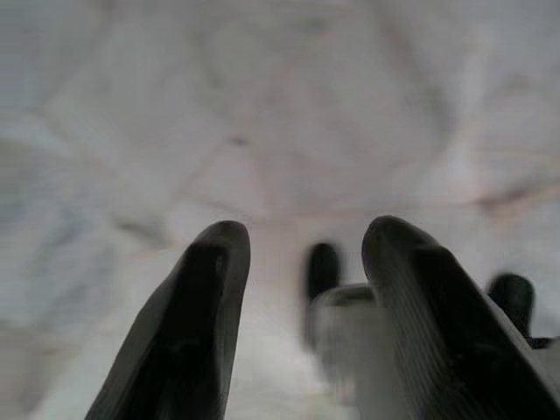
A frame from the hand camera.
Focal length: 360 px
depth of the spot at pixel <177, 156> = 819 mm
the spot at pixel <137, 154> z distance from camera = 828 mm
d(the spot at pixel <295, 92>, the spot at pixel <255, 57>) = 125 mm
depth reading for the spot at pixel <295, 92> = 812 mm
the spot at pixel <273, 90> distance from the spot at pixel <177, 156> = 268 mm
